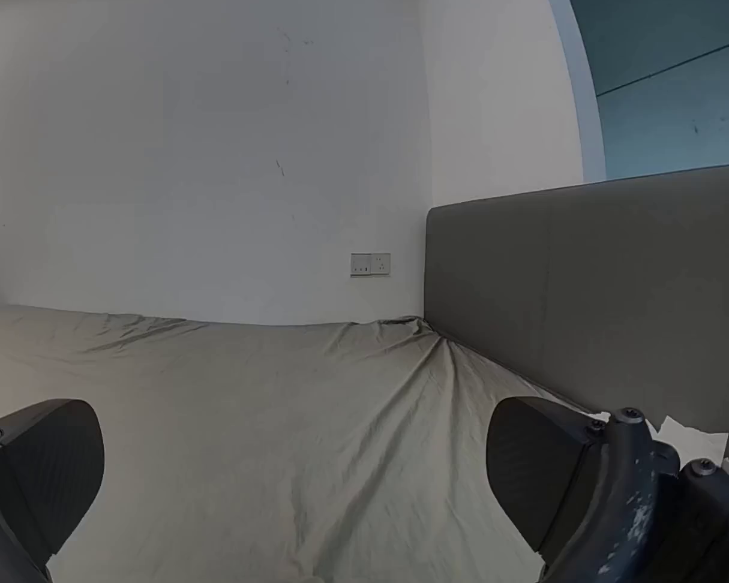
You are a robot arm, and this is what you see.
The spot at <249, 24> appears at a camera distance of 1.13 m.
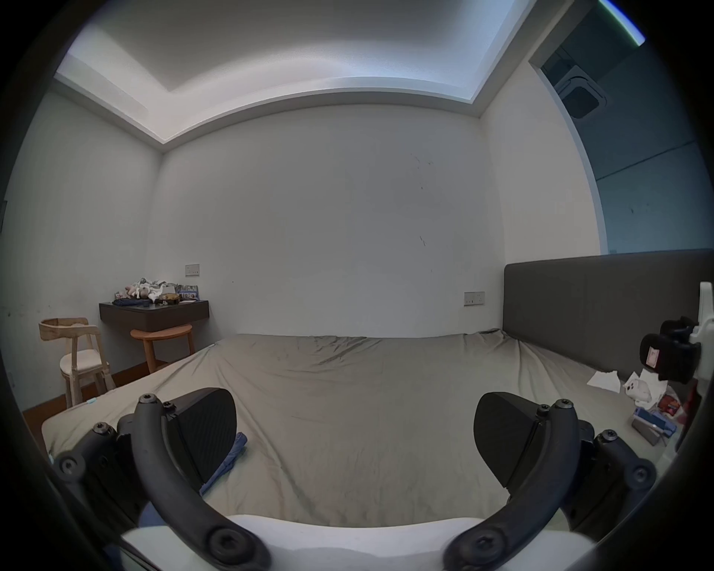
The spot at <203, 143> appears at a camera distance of 1.36 m.
